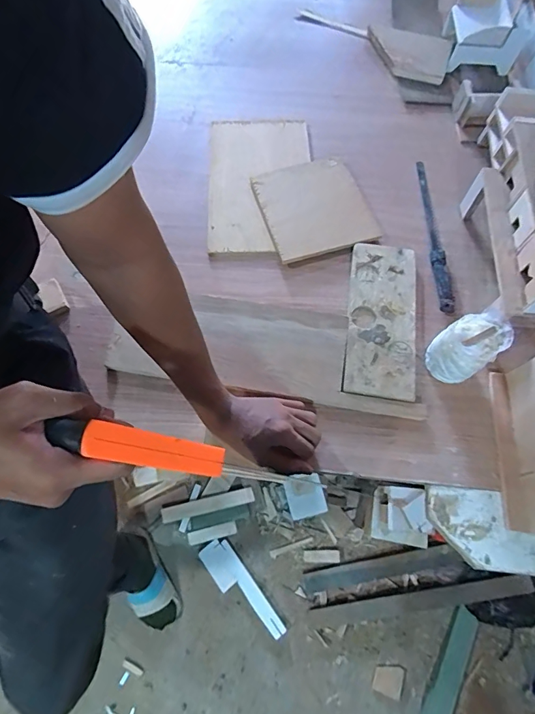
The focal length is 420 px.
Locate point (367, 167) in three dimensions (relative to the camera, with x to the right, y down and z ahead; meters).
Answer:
(0.174, -0.332, 0.725)

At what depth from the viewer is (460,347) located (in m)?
0.515

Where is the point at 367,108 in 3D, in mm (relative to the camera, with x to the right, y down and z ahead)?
(190, -476, 788)

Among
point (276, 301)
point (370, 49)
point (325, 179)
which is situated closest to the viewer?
point (276, 301)

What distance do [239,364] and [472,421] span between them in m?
0.320

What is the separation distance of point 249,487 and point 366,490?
12.74 inches

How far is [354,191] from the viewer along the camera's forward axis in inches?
27.17

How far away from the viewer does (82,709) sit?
104.4 centimetres

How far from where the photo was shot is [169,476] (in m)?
1.243

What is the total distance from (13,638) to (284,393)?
1.387 feet

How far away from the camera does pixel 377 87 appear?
807mm

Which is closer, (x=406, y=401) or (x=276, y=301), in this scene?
(x=406, y=401)

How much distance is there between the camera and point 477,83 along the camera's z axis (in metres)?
0.804

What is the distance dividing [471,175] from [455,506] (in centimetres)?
53.7

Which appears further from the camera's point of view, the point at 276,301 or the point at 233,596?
the point at 233,596

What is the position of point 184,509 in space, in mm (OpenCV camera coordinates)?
(-232, 418, 1177)

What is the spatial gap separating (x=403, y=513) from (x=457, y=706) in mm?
475

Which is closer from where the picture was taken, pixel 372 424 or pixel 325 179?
pixel 372 424

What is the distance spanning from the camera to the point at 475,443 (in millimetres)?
567

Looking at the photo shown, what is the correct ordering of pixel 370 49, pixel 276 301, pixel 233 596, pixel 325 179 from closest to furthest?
1. pixel 276 301
2. pixel 325 179
3. pixel 370 49
4. pixel 233 596

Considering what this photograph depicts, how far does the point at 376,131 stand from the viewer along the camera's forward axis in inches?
30.28

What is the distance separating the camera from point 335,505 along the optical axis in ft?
3.945

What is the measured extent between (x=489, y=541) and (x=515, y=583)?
0.777m
